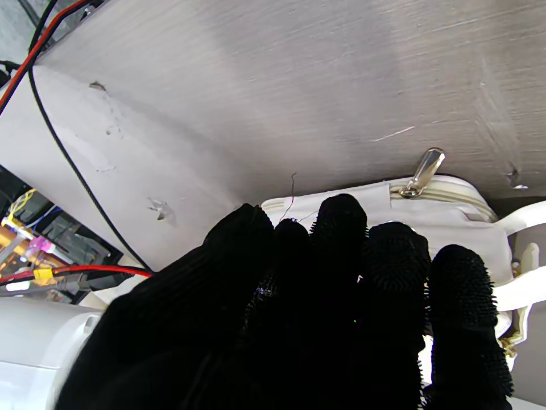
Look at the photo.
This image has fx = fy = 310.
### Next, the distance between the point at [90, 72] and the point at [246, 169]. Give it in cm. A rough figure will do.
18 cm

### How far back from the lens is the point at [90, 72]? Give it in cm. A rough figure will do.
32 cm

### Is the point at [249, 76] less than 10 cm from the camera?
no

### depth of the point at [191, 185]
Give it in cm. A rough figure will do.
42 cm

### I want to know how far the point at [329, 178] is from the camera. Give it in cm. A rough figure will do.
27 cm

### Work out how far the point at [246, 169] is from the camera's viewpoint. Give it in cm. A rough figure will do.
33 cm

